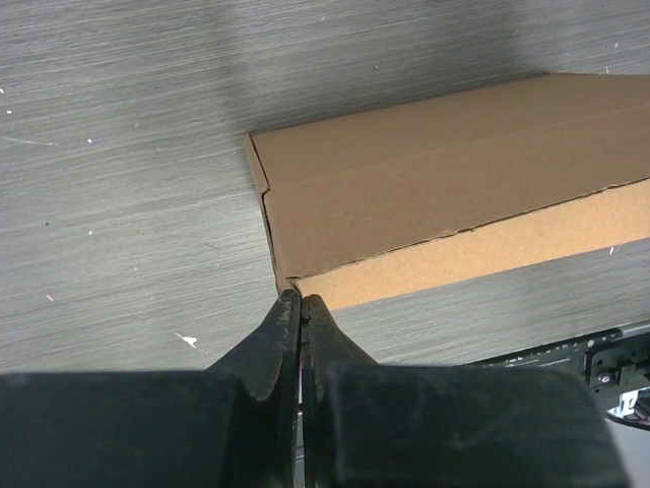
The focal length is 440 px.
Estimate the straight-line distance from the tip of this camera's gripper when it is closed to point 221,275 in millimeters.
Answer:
243

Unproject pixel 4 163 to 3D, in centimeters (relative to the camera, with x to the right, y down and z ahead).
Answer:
(-23.8, -6.0, 31.3)

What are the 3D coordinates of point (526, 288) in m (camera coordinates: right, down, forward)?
(0.202, 0.044, 0.448)

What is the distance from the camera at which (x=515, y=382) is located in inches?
1.34

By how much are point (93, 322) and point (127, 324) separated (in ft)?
0.091

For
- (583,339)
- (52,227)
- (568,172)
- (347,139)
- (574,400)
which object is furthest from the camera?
(583,339)

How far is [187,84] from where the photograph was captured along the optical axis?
12.62 inches

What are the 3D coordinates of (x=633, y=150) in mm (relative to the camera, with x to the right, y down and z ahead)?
(133, -40, 193)

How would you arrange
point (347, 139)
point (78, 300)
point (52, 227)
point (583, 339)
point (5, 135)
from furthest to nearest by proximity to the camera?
point (583, 339) > point (78, 300) > point (52, 227) > point (5, 135) > point (347, 139)

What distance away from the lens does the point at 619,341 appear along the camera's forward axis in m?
0.495

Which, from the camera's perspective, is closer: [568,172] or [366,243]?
[366,243]

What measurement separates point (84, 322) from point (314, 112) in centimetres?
26.4

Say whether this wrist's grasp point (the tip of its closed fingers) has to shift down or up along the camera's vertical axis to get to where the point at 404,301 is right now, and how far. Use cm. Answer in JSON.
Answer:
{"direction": "down", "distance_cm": 3.6}

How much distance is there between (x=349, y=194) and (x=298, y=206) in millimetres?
23

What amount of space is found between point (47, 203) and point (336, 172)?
0.255m

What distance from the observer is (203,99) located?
0.326 metres

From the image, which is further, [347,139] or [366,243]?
[347,139]

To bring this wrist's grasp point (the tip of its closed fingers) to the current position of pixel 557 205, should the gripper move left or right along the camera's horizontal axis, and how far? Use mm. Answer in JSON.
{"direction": "right", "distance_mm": 99}

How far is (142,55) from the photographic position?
307mm

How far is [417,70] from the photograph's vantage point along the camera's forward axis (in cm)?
35.1

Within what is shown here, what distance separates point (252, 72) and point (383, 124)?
111mm

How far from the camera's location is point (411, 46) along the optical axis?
1.126 feet

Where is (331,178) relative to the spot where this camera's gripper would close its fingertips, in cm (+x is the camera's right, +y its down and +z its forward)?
(1.2, -4.8, 4.9)

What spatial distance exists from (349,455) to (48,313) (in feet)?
1.338

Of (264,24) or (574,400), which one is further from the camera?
(264,24)

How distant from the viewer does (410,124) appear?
276 millimetres

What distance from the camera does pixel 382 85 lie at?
1.146ft
